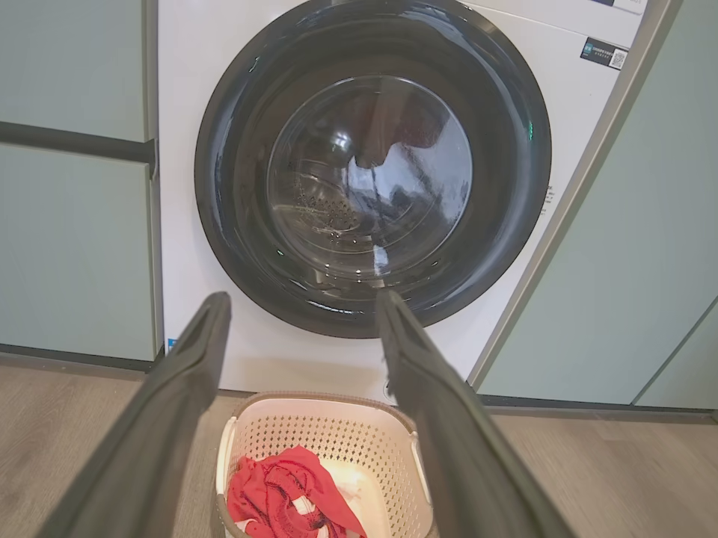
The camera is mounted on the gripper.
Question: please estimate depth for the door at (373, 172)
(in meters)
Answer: Maybe 0.550 meters.

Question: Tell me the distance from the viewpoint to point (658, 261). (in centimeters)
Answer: Approximately 69.2 centimeters.

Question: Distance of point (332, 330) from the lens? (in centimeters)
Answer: The camera is 61.4 centimeters from point (332, 330).

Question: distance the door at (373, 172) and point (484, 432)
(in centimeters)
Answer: Estimated: 51.3 centimeters.

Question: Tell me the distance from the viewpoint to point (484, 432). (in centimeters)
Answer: About 6.7 centimeters from the camera.

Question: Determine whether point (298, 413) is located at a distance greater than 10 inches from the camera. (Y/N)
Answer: Y

